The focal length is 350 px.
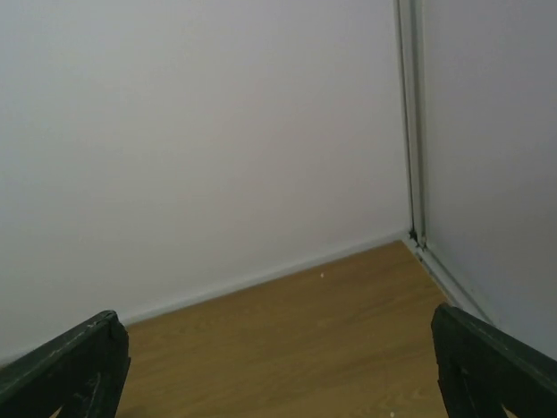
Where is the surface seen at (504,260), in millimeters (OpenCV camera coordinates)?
(308, 71, 472)

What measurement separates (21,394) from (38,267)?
701 millimetres

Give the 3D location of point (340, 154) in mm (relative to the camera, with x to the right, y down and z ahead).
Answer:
(109, -96, 620)

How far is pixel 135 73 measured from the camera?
496mm

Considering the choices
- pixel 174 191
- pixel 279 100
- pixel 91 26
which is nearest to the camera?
pixel 91 26

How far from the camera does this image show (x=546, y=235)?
1.258 ft

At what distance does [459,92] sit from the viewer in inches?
18.04

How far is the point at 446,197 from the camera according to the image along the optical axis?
585mm

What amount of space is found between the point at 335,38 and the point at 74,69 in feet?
1.230

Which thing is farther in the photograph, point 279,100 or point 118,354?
point 279,100

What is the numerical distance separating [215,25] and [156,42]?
85 millimetres

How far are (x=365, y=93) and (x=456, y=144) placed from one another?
6.44 inches

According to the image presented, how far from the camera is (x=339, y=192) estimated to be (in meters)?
0.661

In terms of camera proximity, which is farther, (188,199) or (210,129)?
(188,199)

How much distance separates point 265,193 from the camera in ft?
2.084

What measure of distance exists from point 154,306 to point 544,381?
0.750 m

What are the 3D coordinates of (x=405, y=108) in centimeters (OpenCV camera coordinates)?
(21.4, -16.9, 58.7)

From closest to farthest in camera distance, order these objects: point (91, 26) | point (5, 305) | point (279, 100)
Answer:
1. point (91, 26)
2. point (279, 100)
3. point (5, 305)

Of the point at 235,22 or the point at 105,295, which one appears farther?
the point at 105,295

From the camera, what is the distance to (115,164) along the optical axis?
22.03 inches

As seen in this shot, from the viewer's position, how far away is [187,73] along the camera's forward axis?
1.667 ft

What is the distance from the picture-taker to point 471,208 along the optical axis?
0.516m

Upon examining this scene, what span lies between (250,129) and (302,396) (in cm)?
41.2
